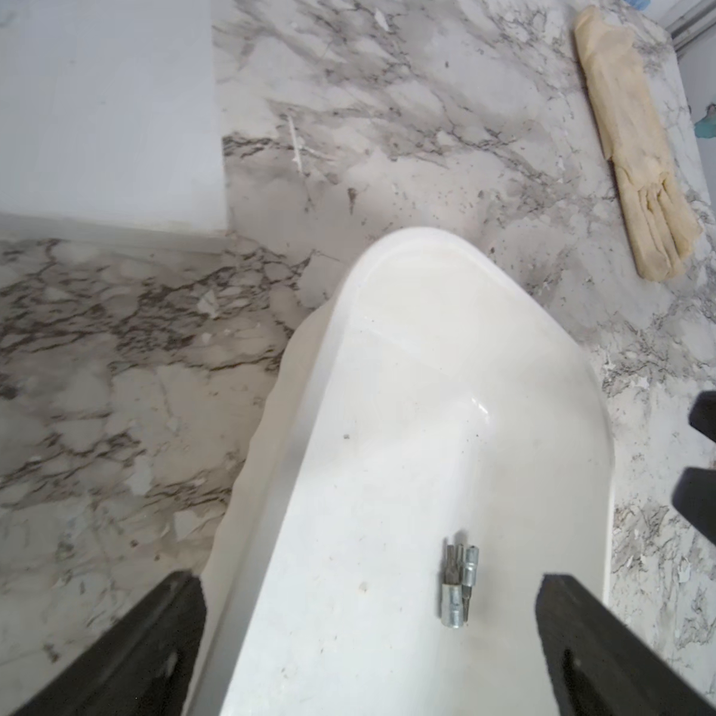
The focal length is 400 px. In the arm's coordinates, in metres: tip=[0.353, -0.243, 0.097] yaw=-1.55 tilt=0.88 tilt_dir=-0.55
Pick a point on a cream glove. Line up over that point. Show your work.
Cream glove: at (663, 227)
Spot straight below the gripper: (260, 543)
Error right in the picture ≈ 0.374 m
Error up in the picture ≈ 0.237 m
Picture right, in the arm's axes = (cos(yaw), sin(yaw)) = (cos(-1.55), sin(-1.55)) = (0.021, -1.000)
Picture up, in the arm's axes = (-sin(yaw), cos(yaw)) = (1.000, 0.021)
Move = error right × picture right + error up × picture up = 0.374 × (0.021, -1.000) + 0.237 × (1.000, 0.021) = (0.245, -0.369) m
Target = tip + move = (0.353, -0.243) + (0.245, -0.369) = (0.598, -0.612) m
Distance to move = √(0.245² + (-0.369)²) = 0.443 m
Lined up before the move (within 0.02 m)? 0.443 ≥ 0.02, so no
